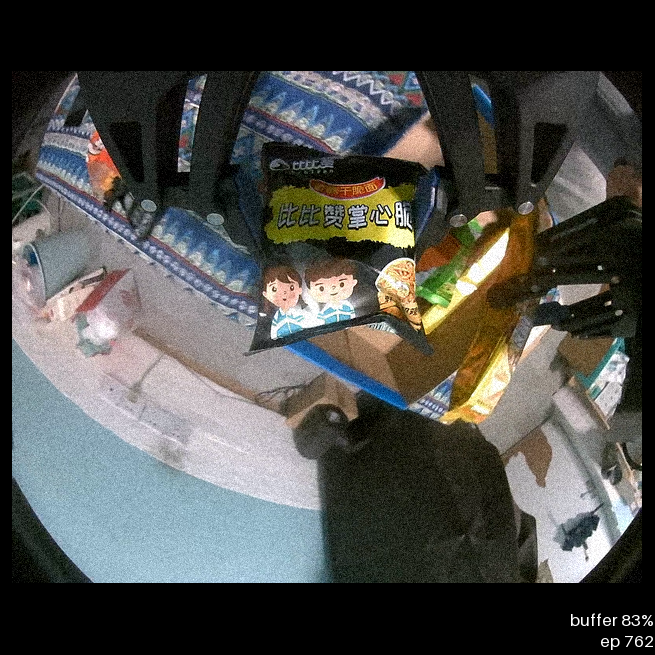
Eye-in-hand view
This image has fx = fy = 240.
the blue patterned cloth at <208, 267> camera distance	266 millimeters
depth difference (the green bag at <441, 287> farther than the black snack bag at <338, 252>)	179 millimeters
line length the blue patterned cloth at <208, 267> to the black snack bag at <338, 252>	244 millimeters
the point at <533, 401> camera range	1303 millimeters
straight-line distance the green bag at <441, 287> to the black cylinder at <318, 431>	668 millimeters
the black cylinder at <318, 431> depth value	770 millimeters
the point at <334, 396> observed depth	833 millimeters
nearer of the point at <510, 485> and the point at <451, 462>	the point at <451, 462>
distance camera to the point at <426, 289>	278 millimeters
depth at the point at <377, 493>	584 millimeters
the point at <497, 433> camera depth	1434 millimeters
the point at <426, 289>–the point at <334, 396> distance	636 millimeters
